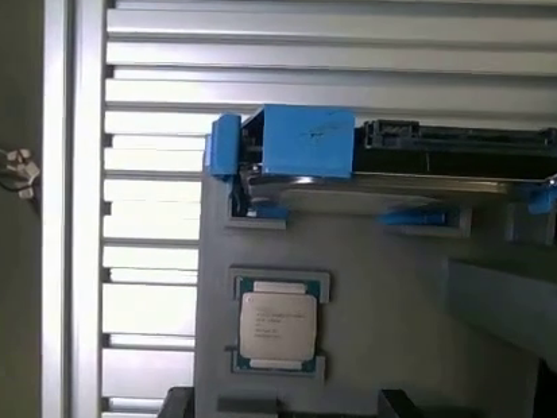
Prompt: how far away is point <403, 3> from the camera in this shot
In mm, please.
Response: 320 mm.

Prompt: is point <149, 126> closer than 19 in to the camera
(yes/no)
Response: yes

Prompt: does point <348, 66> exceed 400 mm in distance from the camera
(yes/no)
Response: no

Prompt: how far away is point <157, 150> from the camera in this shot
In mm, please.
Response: Looks like 313 mm.

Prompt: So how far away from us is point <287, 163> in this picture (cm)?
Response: 15.3 cm from the camera.

